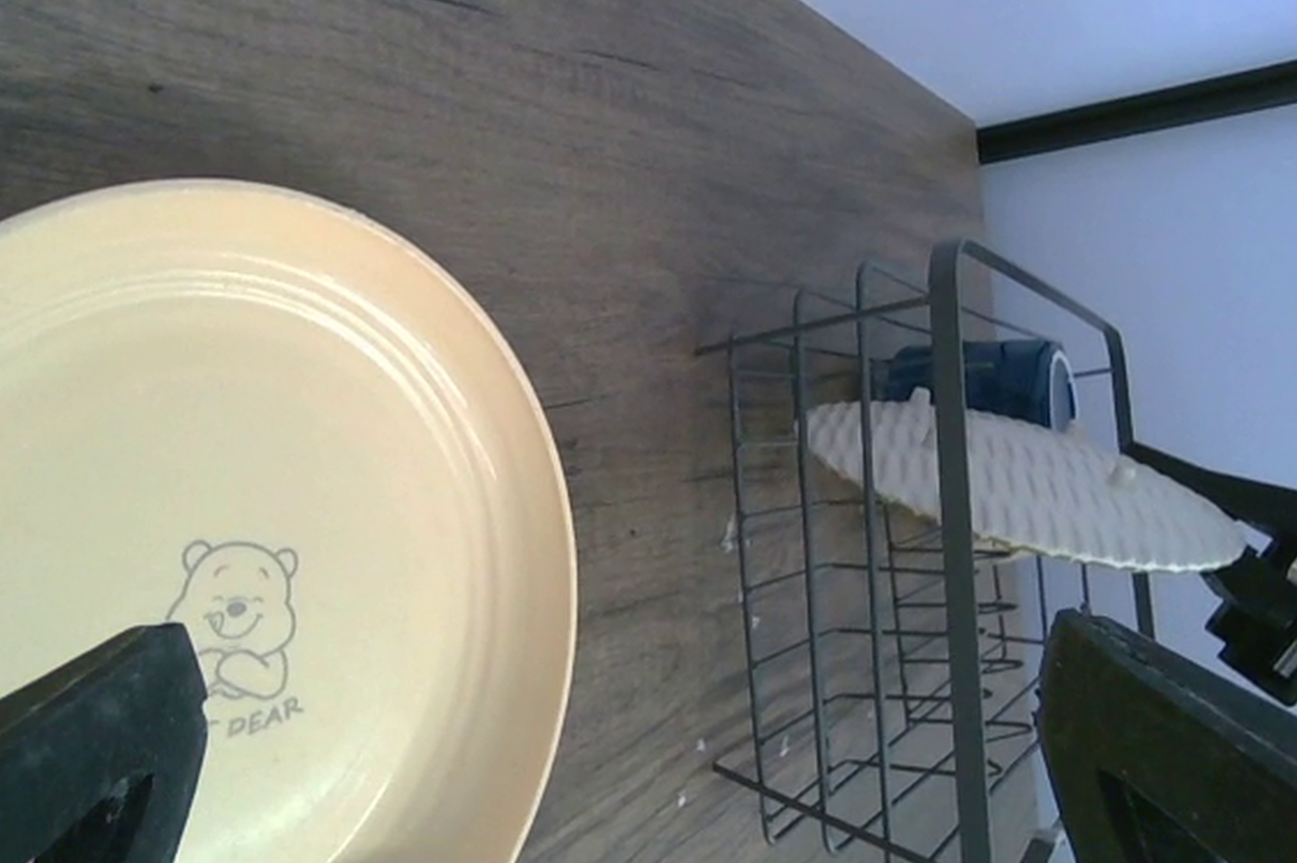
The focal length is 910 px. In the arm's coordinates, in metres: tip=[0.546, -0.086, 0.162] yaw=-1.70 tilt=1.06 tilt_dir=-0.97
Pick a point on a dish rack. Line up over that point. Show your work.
Dish rack: at (838, 638)
Going straight down, the gripper lands at: (49, 605)
Offset right in the image ~ 0.395 m
Offset up in the image ~ -0.049 m
Image right, in the arm's axes = (cos(yaw), sin(yaw)) = (cos(-1.70), sin(-1.70)) = (-0.129, -0.992)
Image up, in the arm's axes = (-sin(yaw), cos(yaw)) = (0.992, -0.129)
Move = offset right * image right + offset up * image up = 0.395 * (-0.129, -0.992) + (-0.049) * (0.992, -0.129) = (-0.100, -0.386) m
New position = tip + move = (0.546, -0.086) + (-0.100, -0.386) = (0.446, -0.472) m
Length of the move = sqrt((-0.100)**2 + (-0.386)**2) = 0.399 m
Lined up before the move (within 0.02 m)? 0.399 >= 0.02, so no
